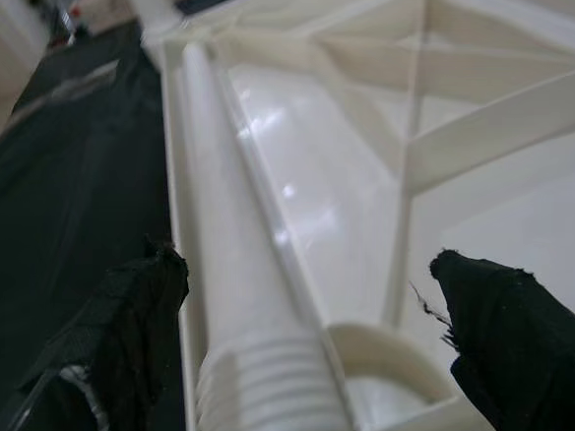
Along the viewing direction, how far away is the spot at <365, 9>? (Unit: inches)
12 inches
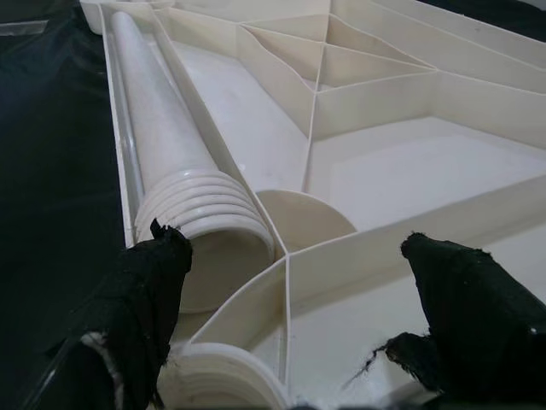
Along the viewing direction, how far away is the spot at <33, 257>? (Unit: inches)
7 inches
